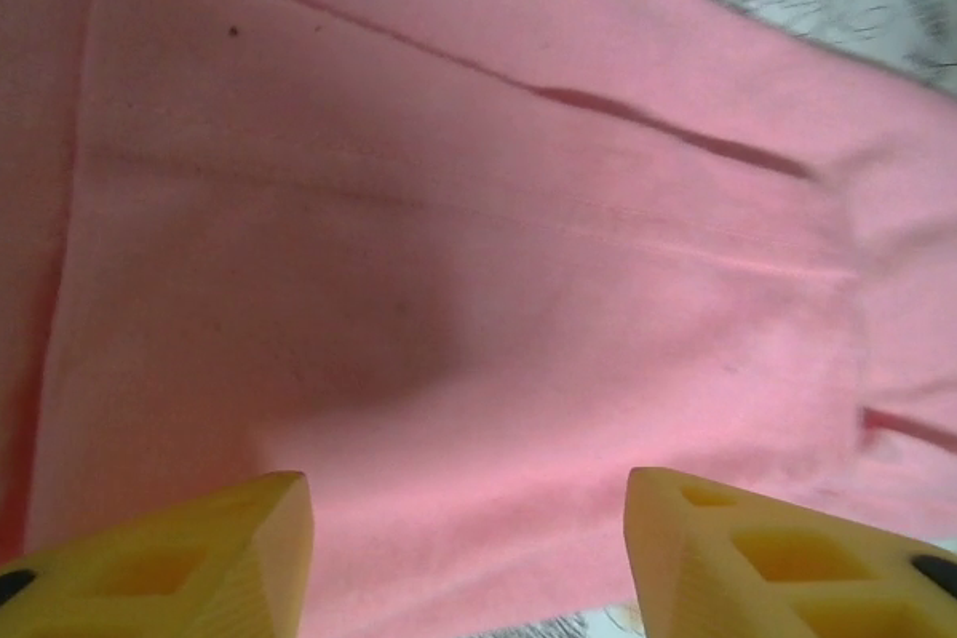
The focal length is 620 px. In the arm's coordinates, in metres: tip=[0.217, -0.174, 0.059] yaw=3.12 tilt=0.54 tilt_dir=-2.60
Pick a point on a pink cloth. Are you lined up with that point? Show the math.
Pink cloth: pixel (385, 192)
Spot straight below the gripper: (397, 425)
Offset right in the image ≈ 0.001 m
Offset up in the image ≈ 0.044 m
Image right, in the arm's axes = (cos(yaw), sin(yaw)) = (cos(3.12), sin(3.12)) = (-1.000, 0.022)
Image up, in the arm's axes = (-sin(yaw), cos(yaw)) = (-0.022, -1.000)
Move = offset right × image right + offset up × image up = 0.001 × (-1.000, 0.022) + 0.044 × (-0.022, -1.000) = (-0.002, -0.044) m
New position = tip + move = (0.217, -0.174) + (-0.002, -0.044) = (0.215, -0.218) m
Distance to move = √((-0.002)² + (-0.044)²) = 0.044 m
Lined up (within 0.02 m)? 0.044 ≥ 0.02, so no
